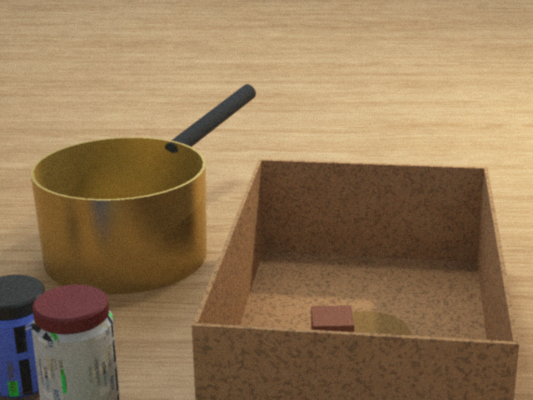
- Tell me the distance from the viewpoint to the jar @ [75, 344].
A) 55 cm B) 83 cm
- B)
- 70 cm: is the pot @ [130, 227] farther than that from the camera?
A) No B) Yes
- B)
- Kindly provide the distance between the jar @ [75, 344] and the point at [395, 199].
A) 26 cm B) 46 cm
- B)
- how much deeper in the frame is the point at [367, 215] than the point at [318, 357]
A) 36 cm B) 17 cm
- A)
- Estimate depth: the point at [395, 199].
A) 115 cm B) 43 cm C) 70 cm D) 26 cm
- A)
